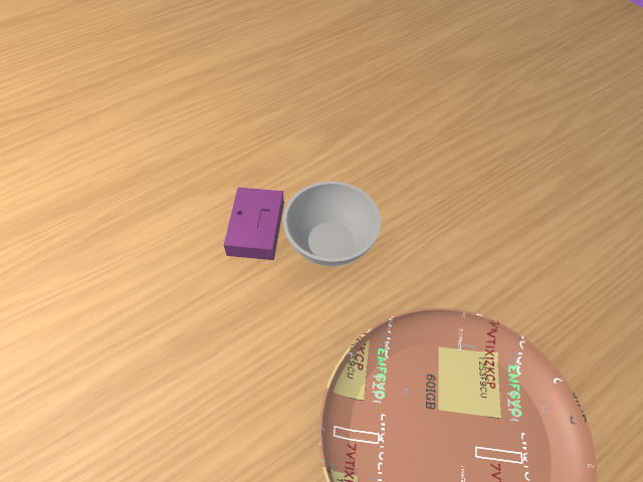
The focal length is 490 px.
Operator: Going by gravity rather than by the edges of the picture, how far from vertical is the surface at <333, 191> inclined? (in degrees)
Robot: 16
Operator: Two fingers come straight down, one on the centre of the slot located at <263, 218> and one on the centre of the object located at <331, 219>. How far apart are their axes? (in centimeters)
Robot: 7
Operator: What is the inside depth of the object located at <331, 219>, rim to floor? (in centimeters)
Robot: 4
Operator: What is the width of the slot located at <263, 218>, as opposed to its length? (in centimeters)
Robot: 1
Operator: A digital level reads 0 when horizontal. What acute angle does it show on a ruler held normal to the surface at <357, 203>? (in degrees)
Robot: 23
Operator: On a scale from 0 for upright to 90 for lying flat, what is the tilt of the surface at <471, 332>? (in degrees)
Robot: 57
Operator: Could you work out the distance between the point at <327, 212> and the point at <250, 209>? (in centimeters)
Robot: 8
